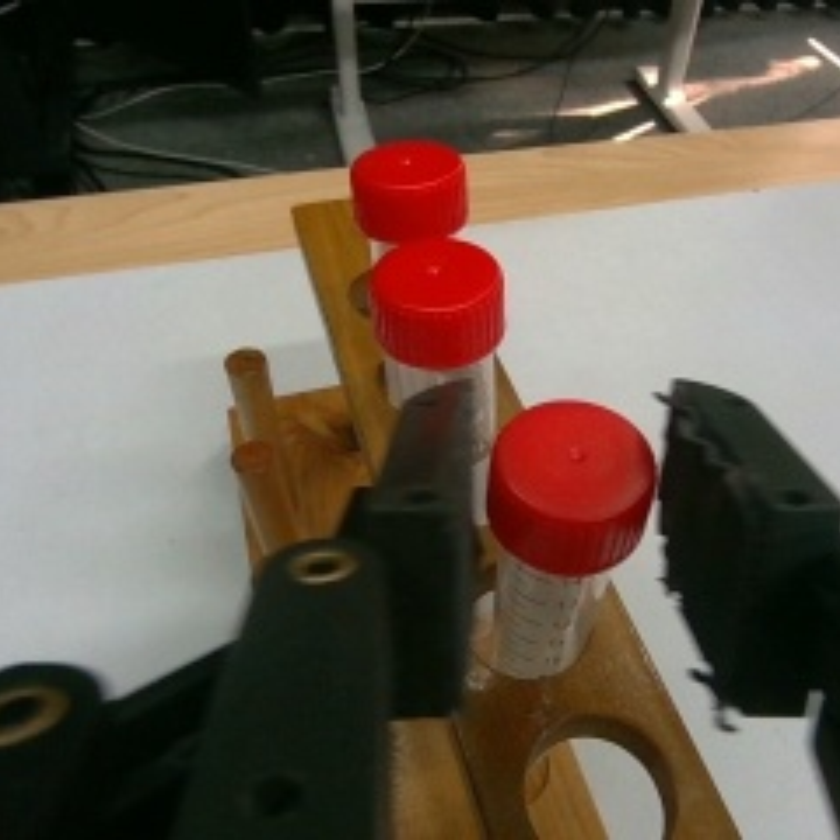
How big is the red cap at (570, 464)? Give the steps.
True span ≈ 2.0 cm
Edge pixels: (570, 404), (570, 575)
Apparent span = 575 − 404 = 171 px
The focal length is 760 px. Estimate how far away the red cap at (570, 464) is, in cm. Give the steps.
Depth = focal length × true span ÷ apparent span = 760 × 2.0 ÷ 171 = 8.9 cm
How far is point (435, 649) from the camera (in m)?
0.077
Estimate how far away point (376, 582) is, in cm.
6.5
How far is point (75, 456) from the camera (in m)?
0.251
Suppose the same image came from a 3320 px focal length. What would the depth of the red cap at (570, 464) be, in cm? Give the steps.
Depth = focal length × true span ÷ apparent span = 3320 × 2.0 ÷ 171 = 38.8 cm
